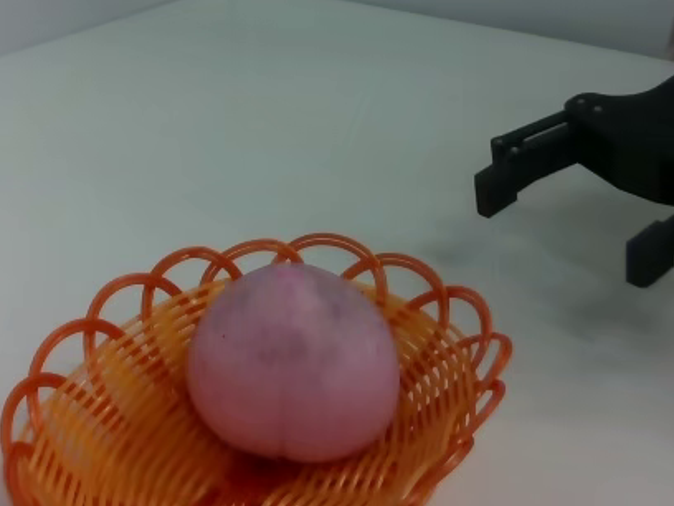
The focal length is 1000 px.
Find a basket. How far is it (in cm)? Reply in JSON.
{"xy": [113, 462], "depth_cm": 28.0}
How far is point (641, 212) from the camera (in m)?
0.48
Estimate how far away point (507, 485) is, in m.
0.30
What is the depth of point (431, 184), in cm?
50.0
